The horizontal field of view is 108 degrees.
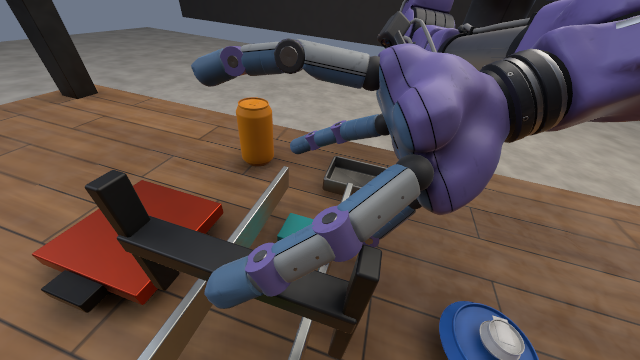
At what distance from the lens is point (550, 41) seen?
14.7cm

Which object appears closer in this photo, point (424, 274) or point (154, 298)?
point (154, 298)

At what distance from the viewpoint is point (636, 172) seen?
2229 millimetres

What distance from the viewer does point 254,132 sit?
444 millimetres

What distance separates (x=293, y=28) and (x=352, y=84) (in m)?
8.255

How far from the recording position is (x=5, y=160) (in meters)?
0.449

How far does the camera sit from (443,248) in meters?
0.378

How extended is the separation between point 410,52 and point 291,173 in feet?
1.217

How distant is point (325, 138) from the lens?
0.958ft

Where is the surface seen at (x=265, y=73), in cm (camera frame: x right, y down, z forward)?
(-4.1, -8.0, 17.6)

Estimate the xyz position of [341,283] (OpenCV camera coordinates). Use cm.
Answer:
(1.5, 7.0, 15.9)

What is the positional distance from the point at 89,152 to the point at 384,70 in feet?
2.042

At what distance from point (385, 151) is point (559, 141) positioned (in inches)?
128.10

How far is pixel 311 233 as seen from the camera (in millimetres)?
121

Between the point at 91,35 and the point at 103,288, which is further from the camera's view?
the point at 91,35

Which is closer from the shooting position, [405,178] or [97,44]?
[405,178]

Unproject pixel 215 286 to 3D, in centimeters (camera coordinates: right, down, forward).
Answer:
(-5.4, 5.5, 12.1)

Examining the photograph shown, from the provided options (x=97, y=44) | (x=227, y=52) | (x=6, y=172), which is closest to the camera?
(x=227, y=52)

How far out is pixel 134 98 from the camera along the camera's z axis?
717mm

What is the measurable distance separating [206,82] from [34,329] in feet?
1.065

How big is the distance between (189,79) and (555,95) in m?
3.780

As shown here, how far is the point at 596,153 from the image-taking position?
2475mm

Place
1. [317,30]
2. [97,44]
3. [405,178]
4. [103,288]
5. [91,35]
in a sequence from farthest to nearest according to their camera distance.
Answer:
[317,30]
[91,35]
[97,44]
[103,288]
[405,178]
